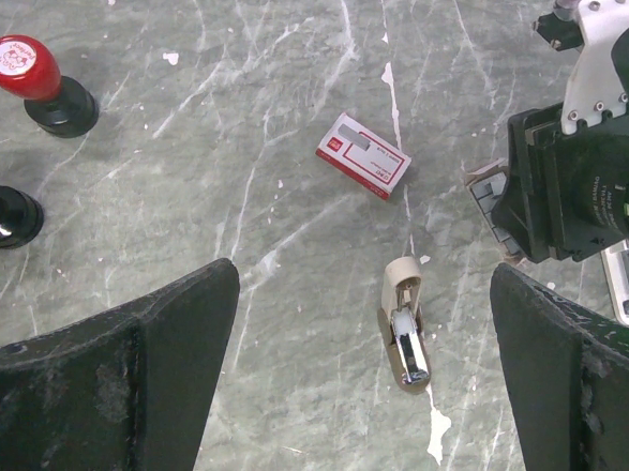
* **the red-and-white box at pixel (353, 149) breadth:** 4.0 centimeters
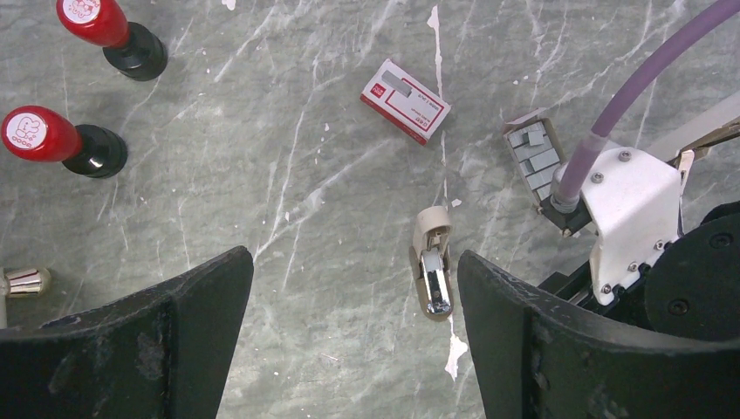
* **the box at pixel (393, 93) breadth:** 3.9 centimeters
